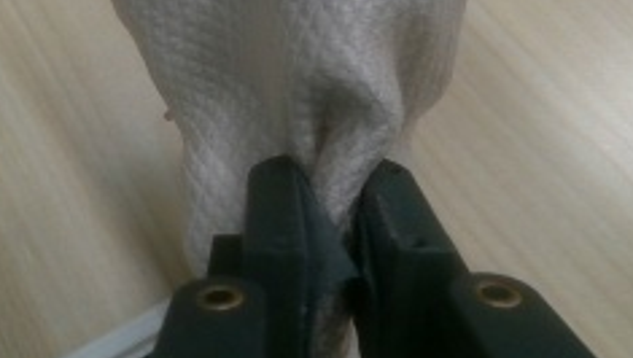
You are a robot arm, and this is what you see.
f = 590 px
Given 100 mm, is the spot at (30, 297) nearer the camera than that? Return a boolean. False
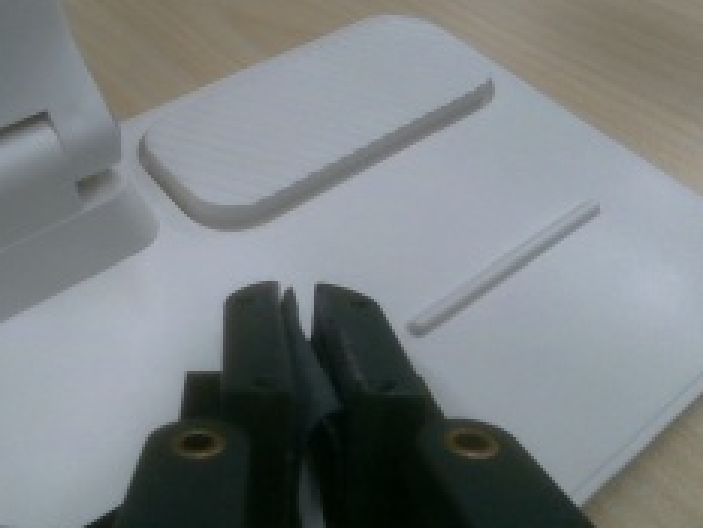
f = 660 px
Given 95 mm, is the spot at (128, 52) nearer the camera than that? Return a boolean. False
